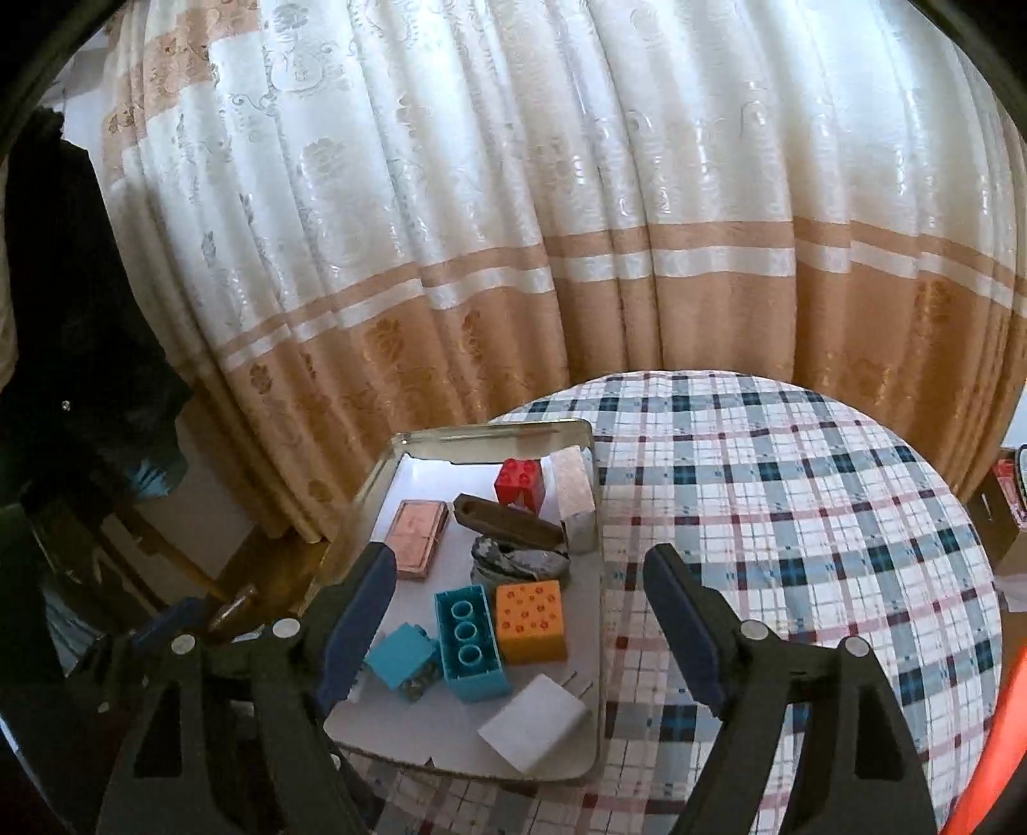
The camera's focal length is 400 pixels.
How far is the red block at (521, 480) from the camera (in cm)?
31.8
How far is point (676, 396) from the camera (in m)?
0.413
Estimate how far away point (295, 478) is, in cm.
94.0
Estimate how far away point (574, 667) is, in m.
0.212
